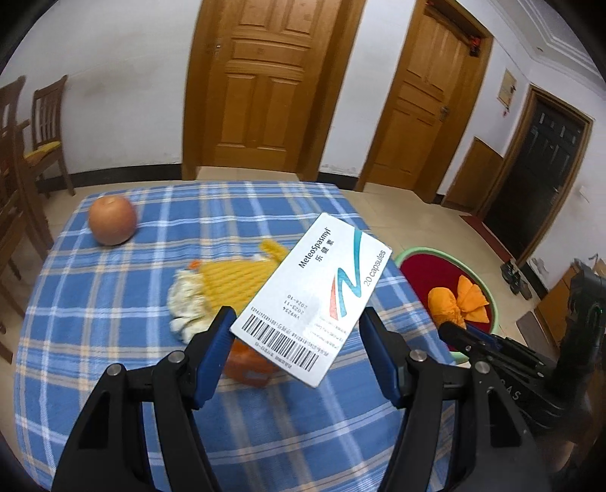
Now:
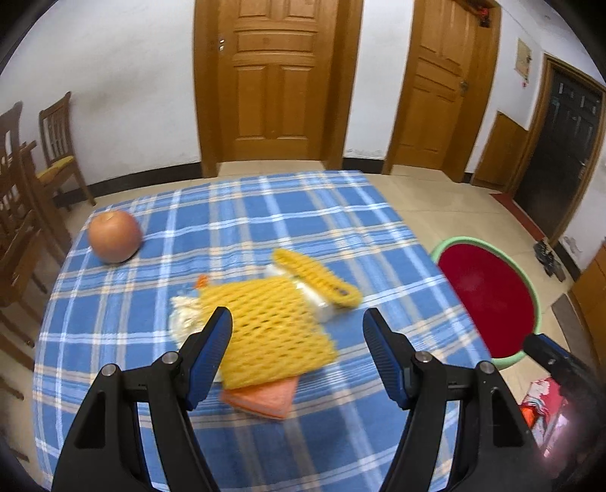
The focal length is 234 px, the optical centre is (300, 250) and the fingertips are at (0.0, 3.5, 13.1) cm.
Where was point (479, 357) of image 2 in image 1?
[439, 349]
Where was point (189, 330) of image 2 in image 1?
[189, 300]
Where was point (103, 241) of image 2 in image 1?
[103, 223]
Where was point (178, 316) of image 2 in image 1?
[181, 286]
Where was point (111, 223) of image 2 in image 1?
[112, 206]
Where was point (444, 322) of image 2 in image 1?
[404, 313]
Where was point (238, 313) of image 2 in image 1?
[231, 293]
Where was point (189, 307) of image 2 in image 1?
[192, 279]
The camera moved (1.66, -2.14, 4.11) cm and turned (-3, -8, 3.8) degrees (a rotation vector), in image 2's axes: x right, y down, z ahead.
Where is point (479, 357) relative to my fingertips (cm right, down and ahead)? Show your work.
Match in image 1: (439, 349)
Lens distortion: too large to triangulate
Depth by eye ≈ 17.9 cm
Right of the camera ≈ 19.7 cm
Down from the camera ≈ 11.7 cm
Offset = (right, down, depth) - fingertips = (19.7, 11.7, 17.9) - (0.0, 3.5, 13.1) = (19.7, 8.2, 4.8) cm
Between the fingers? no
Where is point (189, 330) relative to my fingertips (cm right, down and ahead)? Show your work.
Match in image 1: (189, 300)
Lens distortion: too large to triangulate
Depth by eye ≈ 14.7 cm
Right of the camera ≈ -7.9 cm
Down from the camera ≈ 5.7 cm
Offset = (right, down, depth) - fingertips = (-7.9, 5.7, 14.7) - (0.0, 3.5, 13.1) = (-7.9, 2.2, 1.6) cm
Between the fingers? no
